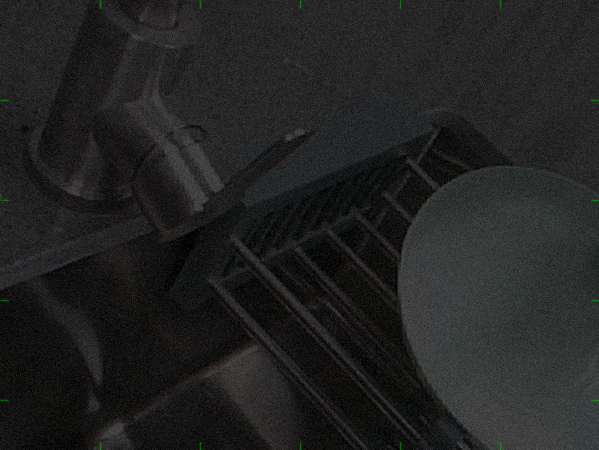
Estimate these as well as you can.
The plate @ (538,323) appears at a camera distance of 476 mm.
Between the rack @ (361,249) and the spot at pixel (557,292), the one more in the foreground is the spot at pixel (557,292).
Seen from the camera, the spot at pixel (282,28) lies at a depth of 618 mm.
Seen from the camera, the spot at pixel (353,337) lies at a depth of 537 mm.
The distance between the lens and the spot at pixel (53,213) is 413 mm.
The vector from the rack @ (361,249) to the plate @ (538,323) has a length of 147 mm.
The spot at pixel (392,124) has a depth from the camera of 589 mm.
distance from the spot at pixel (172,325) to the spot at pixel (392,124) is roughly 194 mm
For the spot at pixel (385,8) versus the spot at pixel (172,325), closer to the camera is the spot at pixel (172,325).
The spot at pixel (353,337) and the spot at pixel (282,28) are 216 mm apart.
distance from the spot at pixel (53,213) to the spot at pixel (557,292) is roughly 264 mm
